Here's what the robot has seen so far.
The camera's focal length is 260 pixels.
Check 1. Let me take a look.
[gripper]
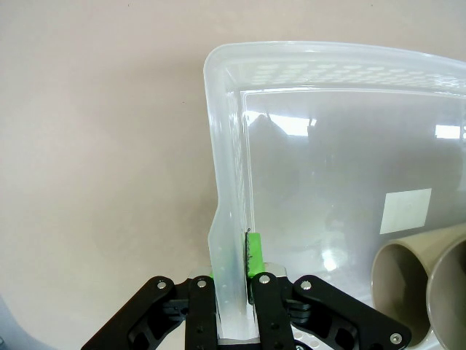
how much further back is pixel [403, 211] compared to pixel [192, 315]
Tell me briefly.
Something like 10.5 centimeters.
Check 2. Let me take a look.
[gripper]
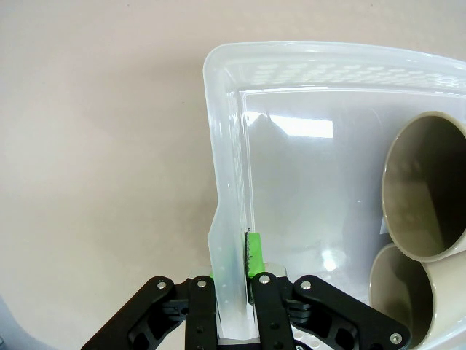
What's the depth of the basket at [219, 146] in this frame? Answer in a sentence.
The basket at [219, 146] sits about 10.9 centimeters away.
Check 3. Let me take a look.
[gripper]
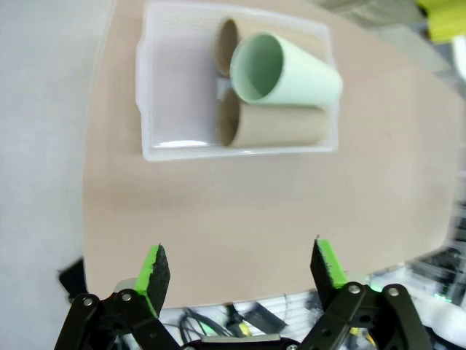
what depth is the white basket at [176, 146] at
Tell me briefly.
Roughly 39.1 centimeters.
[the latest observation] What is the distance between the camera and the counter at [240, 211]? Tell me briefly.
Looks like 43.9 centimeters.
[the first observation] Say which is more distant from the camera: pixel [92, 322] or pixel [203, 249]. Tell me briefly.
Probably pixel [92, 322].
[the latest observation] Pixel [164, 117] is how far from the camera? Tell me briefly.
38.0 centimeters, roughly.
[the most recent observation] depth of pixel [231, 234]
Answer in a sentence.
It's about 43.9 centimeters away.
